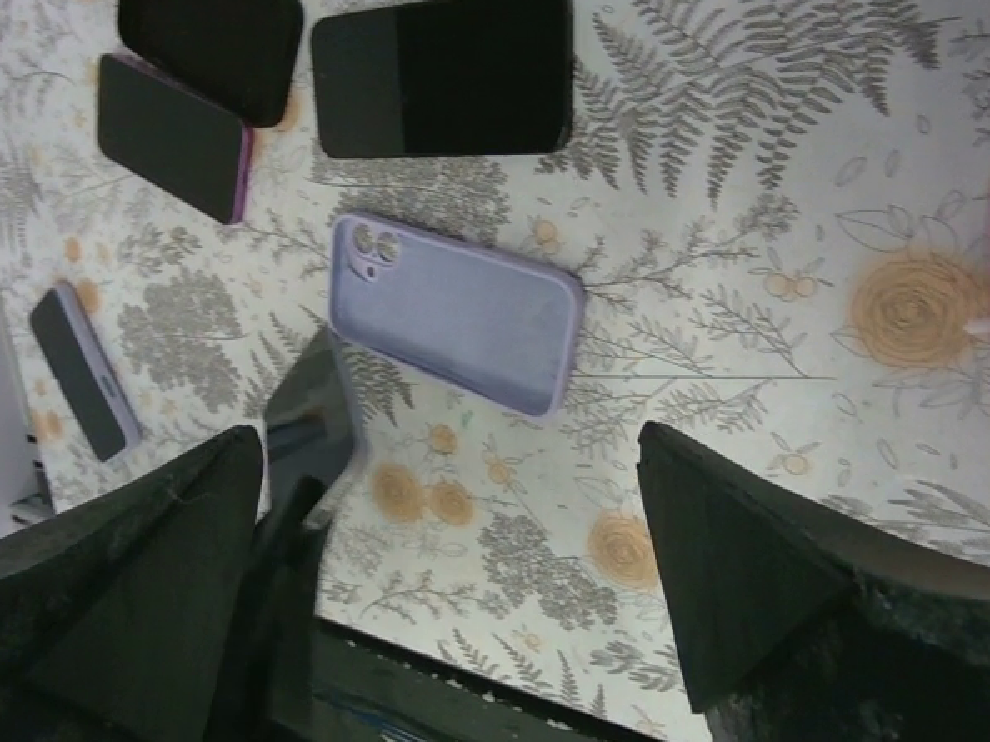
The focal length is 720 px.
Would the shiny black phone @ (172, 137) have to move leftward in the picture to reach its centre? -> no
Should the camera pan left to bring the shiny black phone @ (172, 137) to the centre of the shot? -> yes
